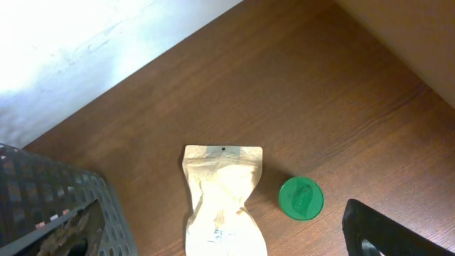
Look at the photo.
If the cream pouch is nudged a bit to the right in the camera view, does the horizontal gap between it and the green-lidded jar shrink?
yes
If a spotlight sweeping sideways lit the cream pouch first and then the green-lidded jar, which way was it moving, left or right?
right
